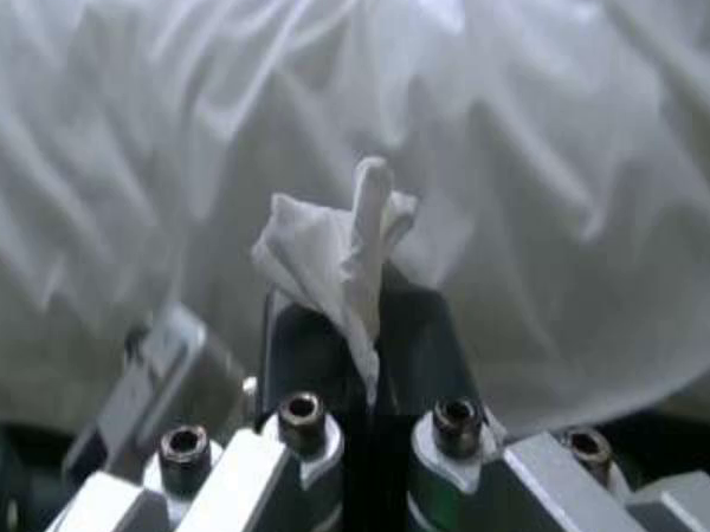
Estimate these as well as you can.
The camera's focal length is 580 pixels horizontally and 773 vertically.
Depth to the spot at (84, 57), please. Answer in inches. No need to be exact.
13 inches
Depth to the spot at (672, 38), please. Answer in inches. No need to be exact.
11 inches
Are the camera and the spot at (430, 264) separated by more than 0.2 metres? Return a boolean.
true
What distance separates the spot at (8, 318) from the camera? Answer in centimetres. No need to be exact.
35 centimetres
